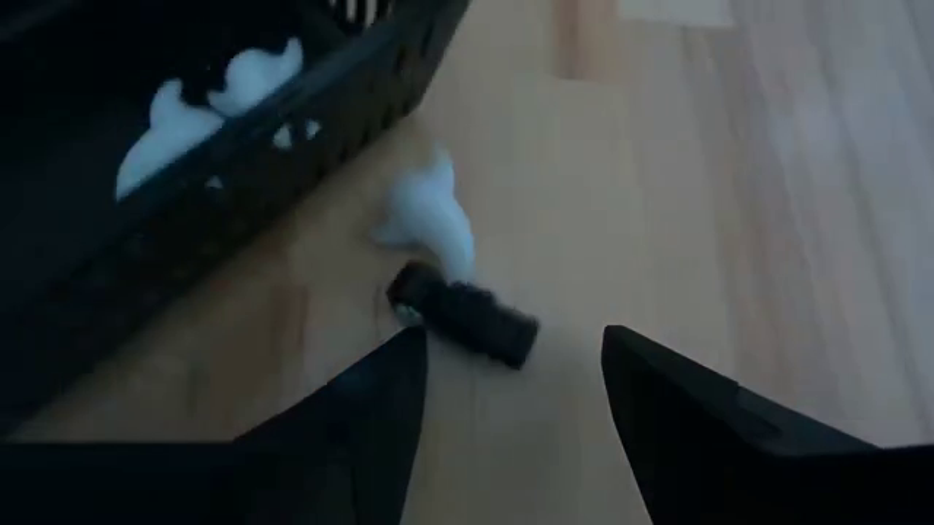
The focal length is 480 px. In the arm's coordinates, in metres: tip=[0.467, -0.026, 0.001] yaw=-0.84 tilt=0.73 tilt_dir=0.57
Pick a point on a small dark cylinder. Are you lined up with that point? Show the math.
Small dark cylinder: at (464, 312)
Where the gripper would land, going straight down: (511, 348)
Offset right in the image ≈ -0.012 m
Offset up in the image ≈ 0.009 m
Image right, in the arm's axes = (cos(yaw), sin(yaw)) = (cos(-0.84), sin(-0.84)) = (0.667, -0.745)
Image up, in the arm's axes = (-sin(yaw), cos(yaw)) = (0.745, 0.667)
Move = offset right * image right + offset up * image up = -0.012 * (0.667, -0.745) + 0.009 * (0.745, 0.667) = (-0.001, 0.015) m
New position = tip + move = (0.467, -0.026) + (-0.001, 0.015) = (0.466, -0.011) m
Distance to move = sqrt((-0.001)^2 + 0.015^2) = 0.015 m
Lined up (within 0.02 m)? 0.015 < 0.02, so yes
